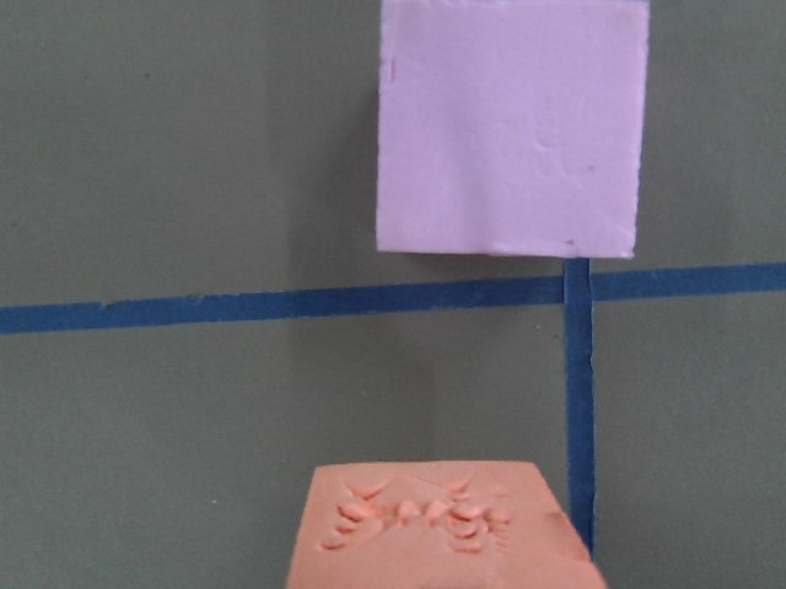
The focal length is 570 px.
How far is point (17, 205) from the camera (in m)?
0.198
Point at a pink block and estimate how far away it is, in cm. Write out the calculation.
Pixel: (511, 98)
Edges: (380, 121), (641, 130)
Span in the image = sqrt((641 - 380)^2 + (130 - 121)^2) = 261 px
True span ≈ 6.1 cm
Distance = focal length * true span / span in the image = 570 * 6.1 / 261 = 13.3 cm
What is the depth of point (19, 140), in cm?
19.5
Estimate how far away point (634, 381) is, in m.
0.201
